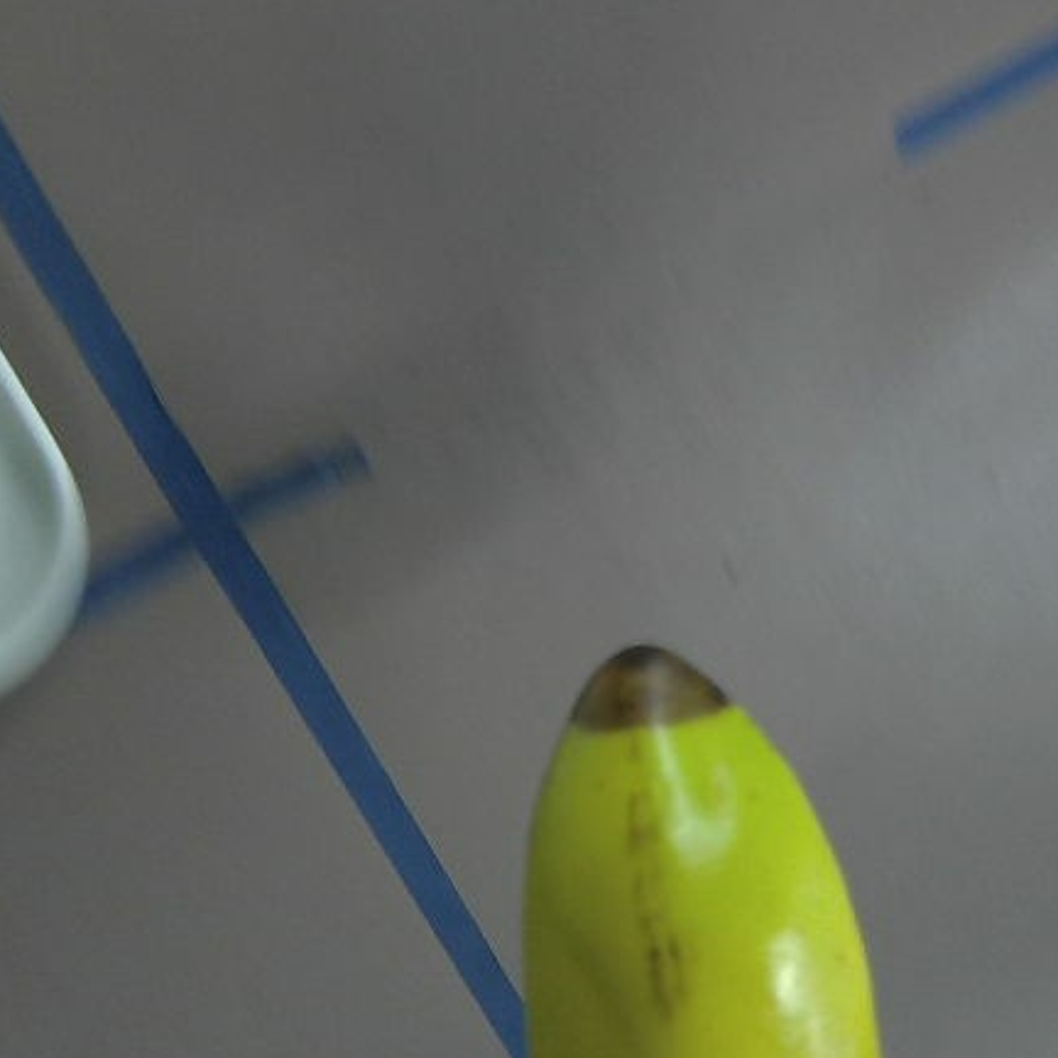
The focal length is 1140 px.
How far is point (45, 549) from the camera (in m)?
0.232
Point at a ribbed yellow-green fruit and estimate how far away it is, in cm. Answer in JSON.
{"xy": [694, 949], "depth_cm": 11.4}
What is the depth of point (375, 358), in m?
0.262
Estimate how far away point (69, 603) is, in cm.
23.6
